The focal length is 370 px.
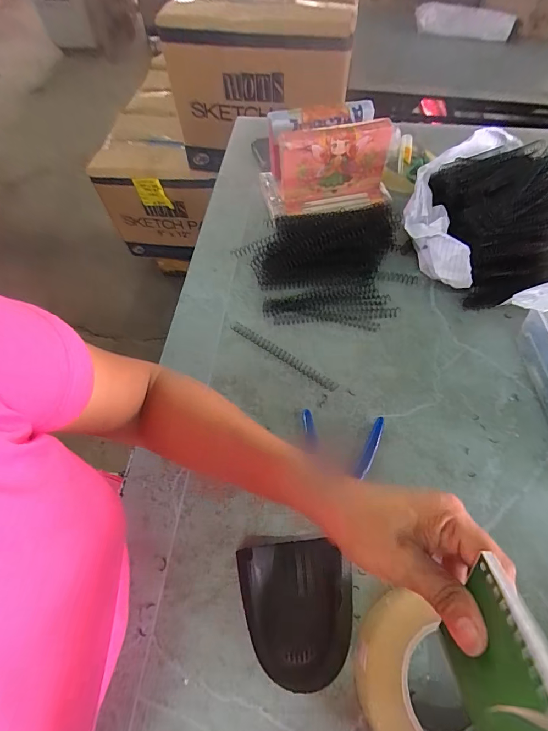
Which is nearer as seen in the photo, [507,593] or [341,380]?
[507,593]

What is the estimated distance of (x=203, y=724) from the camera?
0.898ft

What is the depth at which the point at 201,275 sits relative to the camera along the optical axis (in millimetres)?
540

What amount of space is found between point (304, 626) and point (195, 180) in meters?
1.37

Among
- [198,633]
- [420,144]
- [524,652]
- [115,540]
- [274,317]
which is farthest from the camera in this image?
[420,144]

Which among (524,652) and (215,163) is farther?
(215,163)

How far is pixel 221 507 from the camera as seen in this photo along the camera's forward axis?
36.0 centimetres

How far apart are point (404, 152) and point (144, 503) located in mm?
689

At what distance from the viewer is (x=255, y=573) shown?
300mm

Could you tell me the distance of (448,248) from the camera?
1.492 ft

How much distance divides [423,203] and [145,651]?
56.5 cm

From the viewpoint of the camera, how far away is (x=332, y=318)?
18.88 inches

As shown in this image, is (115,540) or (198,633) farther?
(198,633)

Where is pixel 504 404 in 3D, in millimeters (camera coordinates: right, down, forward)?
(266, 46, 410)

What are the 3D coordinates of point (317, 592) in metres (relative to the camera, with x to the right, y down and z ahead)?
(0.037, 0.190, 0.294)

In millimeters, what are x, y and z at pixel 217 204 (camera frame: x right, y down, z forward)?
(-89, -256, 607)

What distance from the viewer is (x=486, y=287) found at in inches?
18.99

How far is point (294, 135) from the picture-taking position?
524 millimetres

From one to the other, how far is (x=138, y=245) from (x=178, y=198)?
15.31 inches

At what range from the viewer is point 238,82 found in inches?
44.37

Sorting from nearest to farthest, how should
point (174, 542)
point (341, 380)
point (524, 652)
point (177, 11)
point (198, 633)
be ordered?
point (524, 652), point (198, 633), point (174, 542), point (341, 380), point (177, 11)

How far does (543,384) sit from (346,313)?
9.50 inches

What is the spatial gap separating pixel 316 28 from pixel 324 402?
119.5 cm
